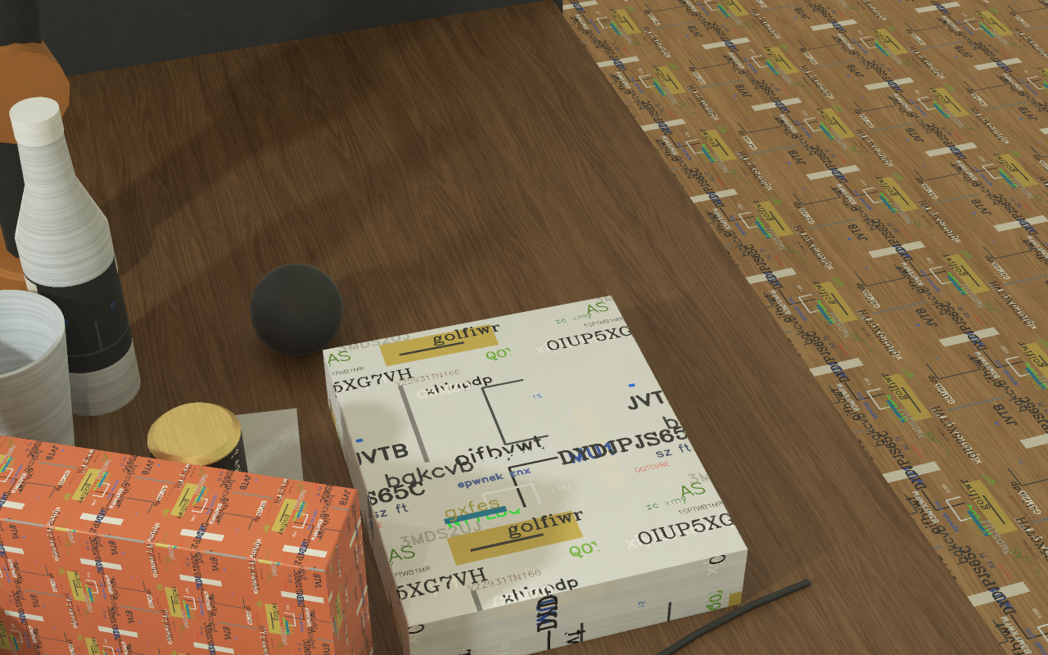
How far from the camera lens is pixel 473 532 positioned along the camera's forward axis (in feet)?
3.17

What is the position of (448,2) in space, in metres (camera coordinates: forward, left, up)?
(1.540, 0.072, 0.311)

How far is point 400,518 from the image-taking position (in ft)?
3.20

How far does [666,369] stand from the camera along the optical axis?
3.798 feet

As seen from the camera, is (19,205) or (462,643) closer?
(462,643)

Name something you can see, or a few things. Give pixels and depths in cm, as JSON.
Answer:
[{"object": "box", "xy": [528, 484], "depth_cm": 99.8}]

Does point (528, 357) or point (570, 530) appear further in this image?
point (528, 357)

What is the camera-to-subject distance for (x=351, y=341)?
3.876ft

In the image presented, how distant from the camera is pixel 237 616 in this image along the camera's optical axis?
0.85 meters

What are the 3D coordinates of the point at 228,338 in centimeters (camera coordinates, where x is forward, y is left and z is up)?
(118.3, 21.7, -0.8)

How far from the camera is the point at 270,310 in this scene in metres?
1.13

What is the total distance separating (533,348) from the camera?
109.7 cm

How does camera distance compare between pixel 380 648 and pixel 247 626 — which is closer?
pixel 247 626

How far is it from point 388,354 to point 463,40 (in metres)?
0.51

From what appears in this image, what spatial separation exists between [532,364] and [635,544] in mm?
173

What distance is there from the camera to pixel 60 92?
1113mm

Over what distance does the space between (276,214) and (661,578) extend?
508 mm

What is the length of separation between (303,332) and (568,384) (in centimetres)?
19.7
